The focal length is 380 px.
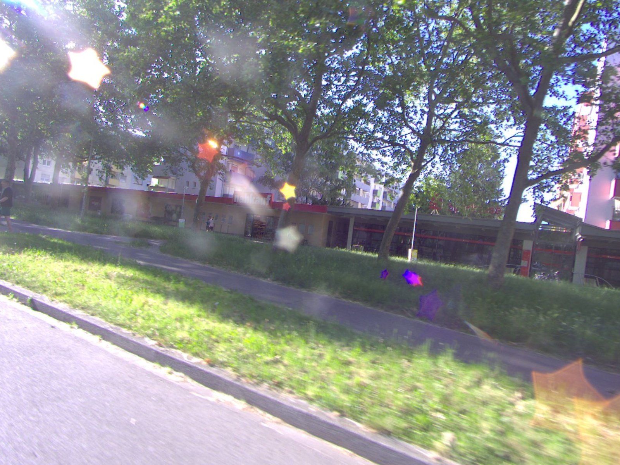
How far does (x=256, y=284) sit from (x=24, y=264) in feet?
15.2

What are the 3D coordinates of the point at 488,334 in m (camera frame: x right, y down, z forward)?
(3.20, 1.77, 6.62)

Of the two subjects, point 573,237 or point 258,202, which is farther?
point 258,202

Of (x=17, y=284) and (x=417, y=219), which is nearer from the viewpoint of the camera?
(x=17, y=284)

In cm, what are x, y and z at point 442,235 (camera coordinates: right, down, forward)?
(1082, 25, 3054)

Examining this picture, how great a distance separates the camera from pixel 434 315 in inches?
299

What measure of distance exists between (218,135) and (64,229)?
12.8 meters

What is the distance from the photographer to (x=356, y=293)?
8842 millimetres

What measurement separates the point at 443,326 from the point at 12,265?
840 centimetres

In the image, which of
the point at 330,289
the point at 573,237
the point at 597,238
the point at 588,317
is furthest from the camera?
the point at 573,237

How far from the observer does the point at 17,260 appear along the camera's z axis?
8552 mm

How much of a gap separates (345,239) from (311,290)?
103ft

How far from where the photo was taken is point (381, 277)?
11139 millimetres

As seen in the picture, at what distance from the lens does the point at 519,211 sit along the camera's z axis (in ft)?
35.7

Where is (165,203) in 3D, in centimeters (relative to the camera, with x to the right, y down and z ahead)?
(-1769, -339, 4844)

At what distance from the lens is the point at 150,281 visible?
754 cm

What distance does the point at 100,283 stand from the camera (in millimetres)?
6752

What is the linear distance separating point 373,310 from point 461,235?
79.9ft

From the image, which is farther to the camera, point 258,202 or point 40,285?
point 258,202

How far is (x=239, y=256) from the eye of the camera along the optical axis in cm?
1259

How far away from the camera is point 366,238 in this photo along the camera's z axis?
111 feet

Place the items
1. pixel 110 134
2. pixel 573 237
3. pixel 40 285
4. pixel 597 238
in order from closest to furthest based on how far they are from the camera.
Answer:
1. pixel 40 285
2. pixel 597 238
3. pixel 573 237
4. pixel 110 134

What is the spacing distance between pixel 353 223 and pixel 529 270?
48.0 feet
